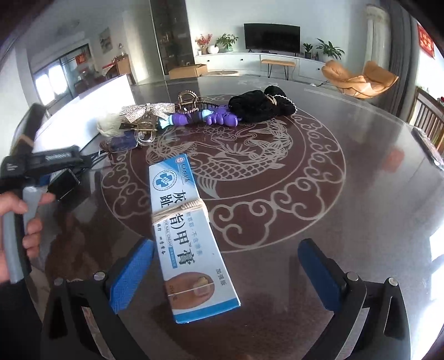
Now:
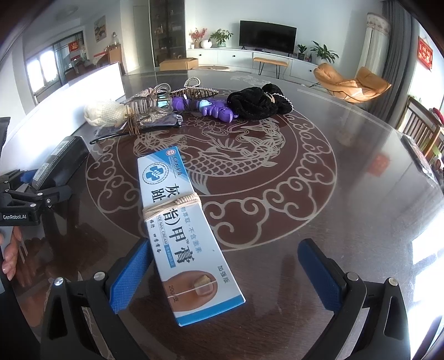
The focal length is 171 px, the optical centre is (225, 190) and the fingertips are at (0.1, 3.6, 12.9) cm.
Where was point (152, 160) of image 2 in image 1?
[162, 168]
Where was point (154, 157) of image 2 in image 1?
[164, 164]
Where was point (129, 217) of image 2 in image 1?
[142, 222]
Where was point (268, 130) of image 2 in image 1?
[276, 132]
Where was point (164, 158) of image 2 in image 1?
[173, 165]
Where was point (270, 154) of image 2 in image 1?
[278, 156]
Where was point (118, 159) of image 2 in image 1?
[132, 168]
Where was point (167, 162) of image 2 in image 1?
[175, 169]
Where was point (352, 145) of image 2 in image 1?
[364, 142]
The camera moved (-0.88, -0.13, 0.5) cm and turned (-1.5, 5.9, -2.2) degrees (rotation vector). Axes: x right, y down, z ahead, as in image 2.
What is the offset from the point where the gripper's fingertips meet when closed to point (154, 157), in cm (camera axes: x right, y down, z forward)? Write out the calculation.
Same point in image 1: (164, 164)
Lens distortion: too large to triangulate
Depth: about 14.6 cm
Right of the camera: about -6.5 cm
Down from the camera: about -3.1 cm
From the fingertips = (right, down, depth) - fingertips = (-6.5, -3.1, 14.6) - (0.1, 3.6, 12.9) = (-6.6, -6.7, 1.7) cm
Is that point where the fingertips would close? no
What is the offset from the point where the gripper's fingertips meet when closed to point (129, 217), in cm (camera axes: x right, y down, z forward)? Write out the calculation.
Same point in image 1: (142, 222)
Lens distortion: too large to triangulate
Depth: about 13.5 cm
Right of the camera: about -8.5 cm
Down from the camera: about 2.4 cm
From the fingertips = (right, down, depth) - fingertips = (-8.5, 2.4, 13.5) - (0.1, 3.6, 12.9) = (-8.6, -1.2, 0.6) cm
Is that point where the fingertips would close? no
